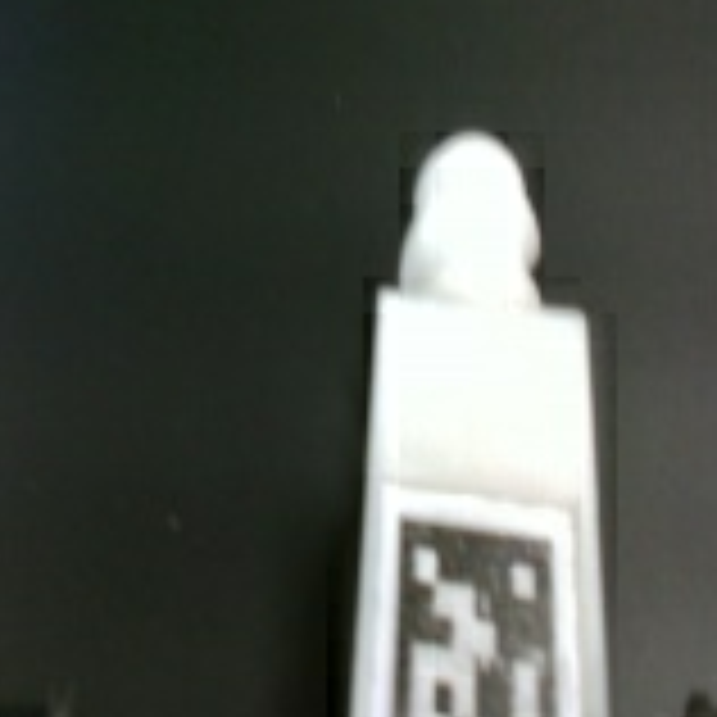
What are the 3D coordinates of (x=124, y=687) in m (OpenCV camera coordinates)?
(-0.039, 0.031, 0.118)

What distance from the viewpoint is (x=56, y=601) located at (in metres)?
0.123

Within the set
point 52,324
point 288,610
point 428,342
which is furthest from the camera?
point 52,324

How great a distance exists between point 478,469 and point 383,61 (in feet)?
0.297

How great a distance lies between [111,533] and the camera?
127 mm

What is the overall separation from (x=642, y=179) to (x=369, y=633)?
0.100m

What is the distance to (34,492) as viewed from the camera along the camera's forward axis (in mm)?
130

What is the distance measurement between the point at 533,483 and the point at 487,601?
1.1 cm

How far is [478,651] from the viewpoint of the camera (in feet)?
0.279

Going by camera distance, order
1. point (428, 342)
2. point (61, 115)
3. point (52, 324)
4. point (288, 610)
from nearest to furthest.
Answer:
point (428, 342)
point (288, 610)
point (52, 324)
point (61, 115)

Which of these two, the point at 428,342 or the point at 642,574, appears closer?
the point at 428,342

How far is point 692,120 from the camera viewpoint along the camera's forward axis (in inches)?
6.38

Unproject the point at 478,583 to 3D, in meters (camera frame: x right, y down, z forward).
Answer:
(0.015, 0.015, 0.088)

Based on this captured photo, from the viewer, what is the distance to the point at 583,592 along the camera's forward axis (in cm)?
8.8

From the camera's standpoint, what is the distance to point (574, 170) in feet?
0.516

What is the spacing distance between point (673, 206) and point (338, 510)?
0.266 ft

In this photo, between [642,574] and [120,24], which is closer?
[642,574]

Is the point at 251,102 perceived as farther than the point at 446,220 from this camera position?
Yes

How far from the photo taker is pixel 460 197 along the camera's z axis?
4.57 inches

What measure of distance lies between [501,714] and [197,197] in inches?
3.90

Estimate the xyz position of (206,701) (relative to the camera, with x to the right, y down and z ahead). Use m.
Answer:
(-0.025, 0.032, 0.117)

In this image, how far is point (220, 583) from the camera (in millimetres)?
124

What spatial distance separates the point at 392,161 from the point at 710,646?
0.267ft
